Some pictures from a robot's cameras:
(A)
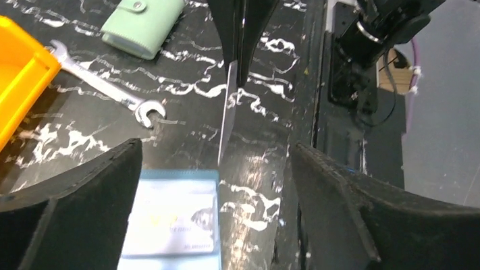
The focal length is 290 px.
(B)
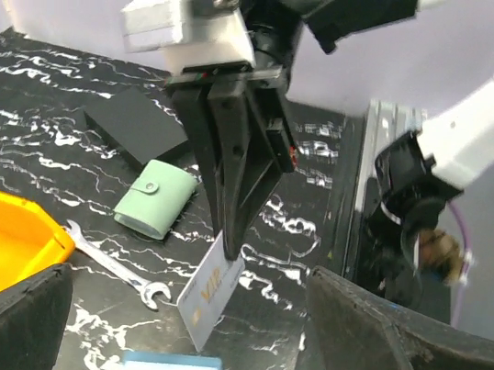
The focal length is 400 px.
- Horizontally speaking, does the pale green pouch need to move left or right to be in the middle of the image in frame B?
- right
